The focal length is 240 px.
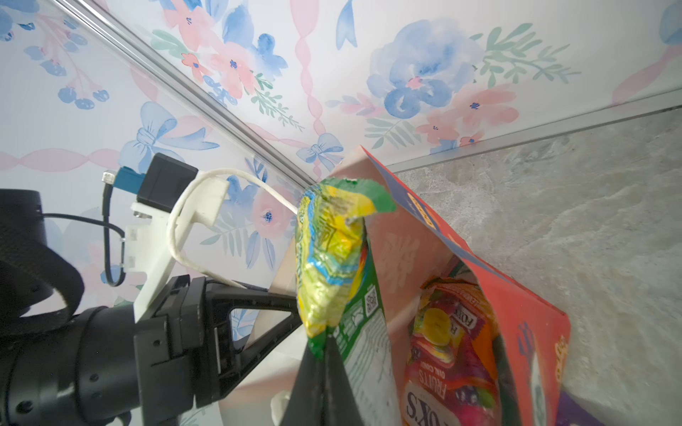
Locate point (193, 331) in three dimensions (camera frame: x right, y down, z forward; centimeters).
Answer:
(-6.9, 5.9, 12.8)

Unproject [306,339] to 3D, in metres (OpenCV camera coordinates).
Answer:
(-0.013, 0.097, 0.197)

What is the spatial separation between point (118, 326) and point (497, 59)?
0.462 metres

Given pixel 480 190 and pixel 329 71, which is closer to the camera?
pixel 480 190

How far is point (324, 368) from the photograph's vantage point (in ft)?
0.238

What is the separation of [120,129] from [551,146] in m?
0.703

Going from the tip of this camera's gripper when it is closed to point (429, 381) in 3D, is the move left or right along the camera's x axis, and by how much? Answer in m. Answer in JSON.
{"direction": "right", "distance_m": 0.098}

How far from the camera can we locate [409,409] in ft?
0.750

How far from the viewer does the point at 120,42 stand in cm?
43.9

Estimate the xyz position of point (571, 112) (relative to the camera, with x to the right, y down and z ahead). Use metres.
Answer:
(0.349, -0.133, 0.336)

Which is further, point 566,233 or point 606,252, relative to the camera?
point 566,233

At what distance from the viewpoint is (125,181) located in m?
0.146

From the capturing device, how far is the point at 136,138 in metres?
0.463

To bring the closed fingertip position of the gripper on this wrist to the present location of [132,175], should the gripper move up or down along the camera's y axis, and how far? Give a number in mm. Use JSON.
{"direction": "up", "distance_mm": 73}

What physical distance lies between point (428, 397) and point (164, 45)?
2.118 feet

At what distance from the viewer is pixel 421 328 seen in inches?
9.68

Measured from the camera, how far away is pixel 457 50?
1.043 feet

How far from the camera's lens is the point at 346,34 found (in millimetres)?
343

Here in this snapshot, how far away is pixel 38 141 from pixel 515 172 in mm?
725

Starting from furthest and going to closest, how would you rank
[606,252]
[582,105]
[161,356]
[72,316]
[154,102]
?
1. [154,102]
2. [582,105]
3. [606,252]
4. [72,316]
5. [161,356]

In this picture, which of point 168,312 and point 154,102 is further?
point 154,102

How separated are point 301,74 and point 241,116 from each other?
214mm

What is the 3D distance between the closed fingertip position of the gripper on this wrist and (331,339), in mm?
16

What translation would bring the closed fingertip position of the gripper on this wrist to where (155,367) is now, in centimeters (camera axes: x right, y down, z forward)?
(-8.1, 2.1, 2.4)

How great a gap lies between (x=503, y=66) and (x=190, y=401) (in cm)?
45.7

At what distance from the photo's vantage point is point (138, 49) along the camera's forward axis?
0.458 meters

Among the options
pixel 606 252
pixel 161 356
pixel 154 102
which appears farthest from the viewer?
pixel 154 102
